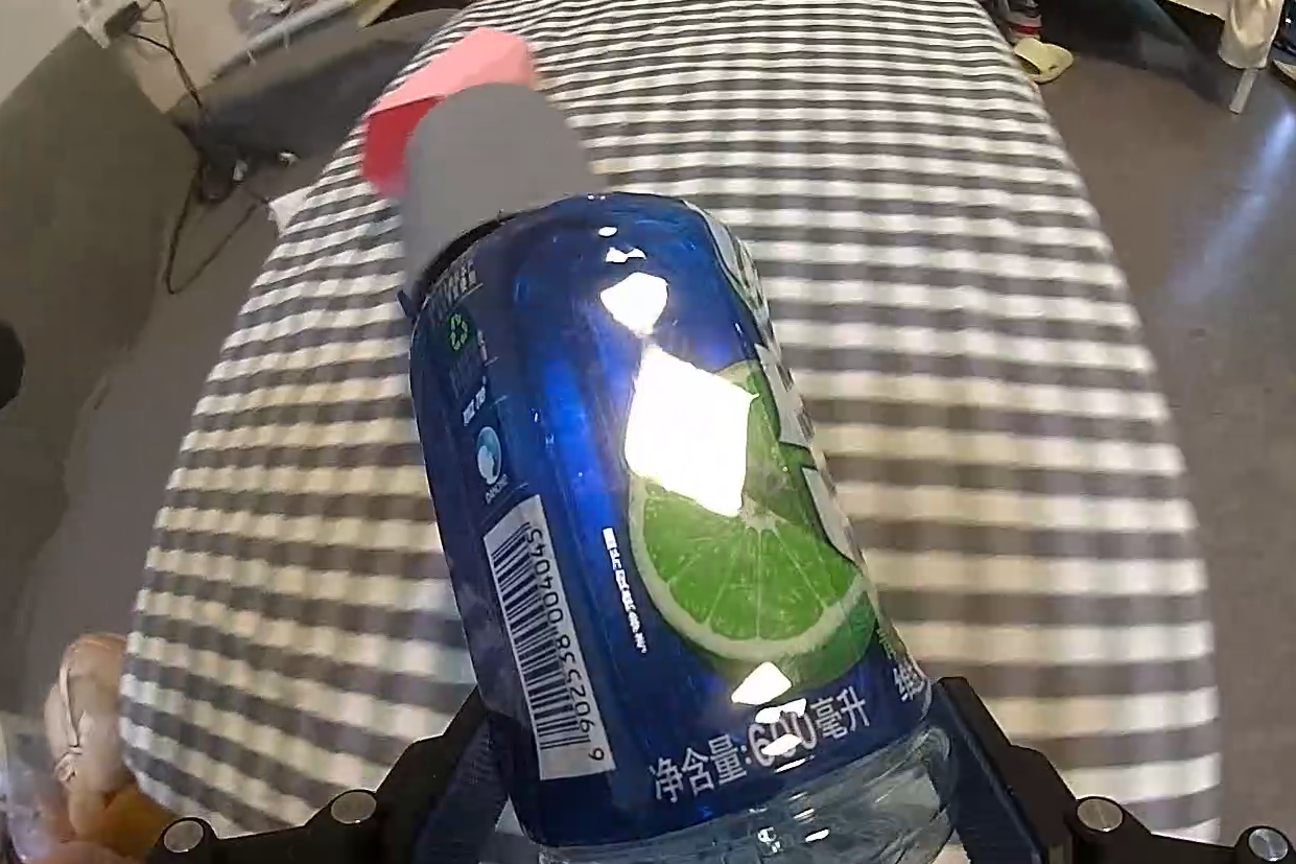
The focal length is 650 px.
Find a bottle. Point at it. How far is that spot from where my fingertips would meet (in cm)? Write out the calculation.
Where the fingertips would meet: pixel (735, 686), depth ≈ 12.9 cm
Bottle: pixel (726, 763), depth ≈ 7.8 cm
Ahead = object depth − fingertip depth = 7.8 − 12.9 = -5.1 cm
Right of the fingertips ≈ -0.2 cm
Down from the fingertips ≈ -0.4 cm
Total distance = √(ahead² + right² + down²) = √((-5.1)² + (-0.2)² + (-0.4)²) = 5.1 cm
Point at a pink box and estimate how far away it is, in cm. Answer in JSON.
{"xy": [488, 54], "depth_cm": 22.6}
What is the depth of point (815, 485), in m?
0.10
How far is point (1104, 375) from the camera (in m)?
0.18
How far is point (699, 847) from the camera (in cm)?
7.6
